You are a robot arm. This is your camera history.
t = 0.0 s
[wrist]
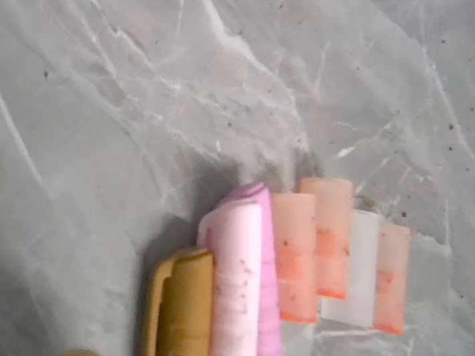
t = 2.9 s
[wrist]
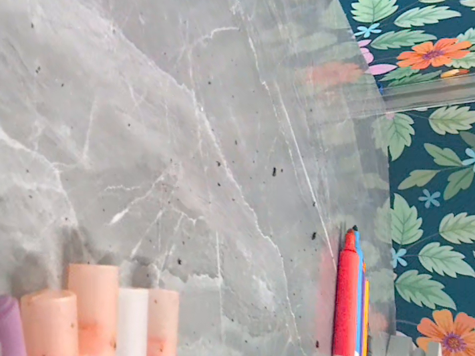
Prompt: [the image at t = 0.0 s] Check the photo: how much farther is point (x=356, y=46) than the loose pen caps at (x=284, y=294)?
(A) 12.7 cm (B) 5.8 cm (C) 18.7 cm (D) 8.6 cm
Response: B

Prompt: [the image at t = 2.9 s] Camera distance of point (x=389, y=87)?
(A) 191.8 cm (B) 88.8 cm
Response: B

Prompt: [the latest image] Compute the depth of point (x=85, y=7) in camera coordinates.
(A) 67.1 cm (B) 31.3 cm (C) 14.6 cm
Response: C

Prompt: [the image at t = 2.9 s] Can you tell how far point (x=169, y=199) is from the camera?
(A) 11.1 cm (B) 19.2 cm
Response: B

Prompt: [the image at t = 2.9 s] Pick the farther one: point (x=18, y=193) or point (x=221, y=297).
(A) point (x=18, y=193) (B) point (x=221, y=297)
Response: B

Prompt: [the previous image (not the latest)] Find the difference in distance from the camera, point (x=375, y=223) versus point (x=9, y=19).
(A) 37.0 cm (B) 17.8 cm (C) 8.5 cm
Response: C

